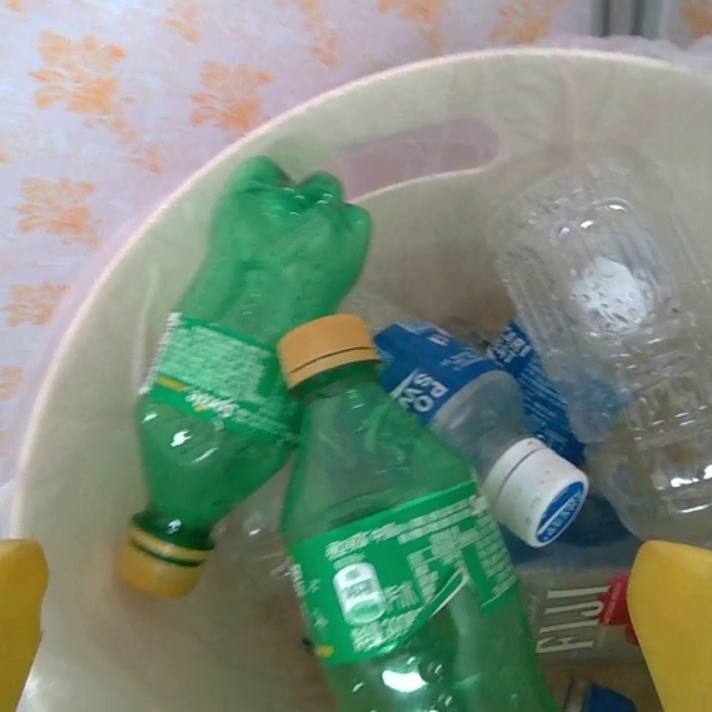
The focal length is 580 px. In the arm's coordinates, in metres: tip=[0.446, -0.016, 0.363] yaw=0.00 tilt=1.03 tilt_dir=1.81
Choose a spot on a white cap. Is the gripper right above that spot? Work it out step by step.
White cap: at (536, 490)
Going straight down, the gripper lands at: (430, 610)
Error right in the picture ≈ 0.028 m
Error up in the picture ≈ 0.039 m
Picture right, in the arm's axes = (cos(yaw), sin(yaw)) = (cos(0.00), sin(0.00)) = (1.000, 0.000)
Picture up, in the arm's axes = (-sin(yaw), cos(yaw)) = (0.000, 1.000)
Move = error right * picture right + error up * picture up = 0.028 * (1.000, 0.000) + 0.039 * (0.000, 1.000) = (0.028, 0.039) m
Goal = tip + move = (0.446, -0.016) + (0.028, 0.039) = (0.474, 0.023) m
Distance to move = sqrt(0.028^2 + 0.039^2) = 0.048 m
Lined up (within 0.02 m)? 0.048 >= 0.02, so no
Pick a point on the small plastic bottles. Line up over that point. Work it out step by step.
Small plastic bottles: at (399, 571)
Going straight down, the gripper lands at: (430, 610)
Error right in the picture ≈ -0.006 m
Error up in the picture ≈ 0.009 m
Picture right, in the arm's axes = (cos(yaw), sin(yaw)) = (cos(0.00), sin(0.00)) = (1.000, 0.000)
Picture up, in the arm's axes = (-sin(yaw), cos(yaw)) = (0.000, 1.000)
Move = error right * picture right + error up * picture up = -0.006 * (1.000, 0.000) + 0.009 * (0.000, 1.000) = (-0.006, 0.009) m
Goal = tip + move = (0.446, -0.016) + (-0.006, 0.009) = (0.440, -0.007) m
Distance to move = sqrt((-0.006)^2 + 0.009^2) = 0.011 m
Lined up already (within 0.02 m)? 0.011 < 0.02, so yes
